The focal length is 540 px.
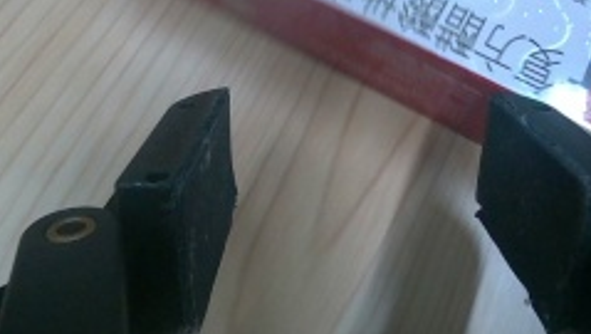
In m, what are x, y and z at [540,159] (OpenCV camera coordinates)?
(0.035, -0.001, 0.076)

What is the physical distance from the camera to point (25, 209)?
0.368 feet

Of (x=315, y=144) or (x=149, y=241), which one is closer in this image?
(x=149, y=241)

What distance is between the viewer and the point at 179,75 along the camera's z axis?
124 mm

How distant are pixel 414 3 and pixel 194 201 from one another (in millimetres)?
60

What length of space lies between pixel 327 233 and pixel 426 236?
0.81 inches

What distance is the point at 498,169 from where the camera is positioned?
0.289 ft

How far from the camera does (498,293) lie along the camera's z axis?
0.355ft

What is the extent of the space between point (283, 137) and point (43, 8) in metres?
0.068

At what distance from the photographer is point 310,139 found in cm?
11.9

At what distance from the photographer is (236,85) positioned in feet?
0.405

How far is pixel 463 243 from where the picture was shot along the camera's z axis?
0.112m

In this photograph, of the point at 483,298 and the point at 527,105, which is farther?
the point at 483,298

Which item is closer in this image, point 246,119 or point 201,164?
point 201,164

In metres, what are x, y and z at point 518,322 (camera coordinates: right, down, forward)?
(0.043, 0.030, 0.106)

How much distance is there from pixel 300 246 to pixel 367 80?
4.0 centimetres

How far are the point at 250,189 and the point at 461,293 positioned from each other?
4.7cm

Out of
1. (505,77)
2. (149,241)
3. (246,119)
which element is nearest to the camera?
(149,241)

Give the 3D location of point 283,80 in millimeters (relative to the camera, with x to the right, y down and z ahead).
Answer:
(-3, -20, 124)

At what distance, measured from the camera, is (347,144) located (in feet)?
0.390

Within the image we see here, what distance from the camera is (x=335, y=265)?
0.109 metres

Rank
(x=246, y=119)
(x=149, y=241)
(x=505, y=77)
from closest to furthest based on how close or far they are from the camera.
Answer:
1. (x=149, y=241)
2. (x=505, y=77)
3. (x=246, y=119)

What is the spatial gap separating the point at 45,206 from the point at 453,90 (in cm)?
8.7
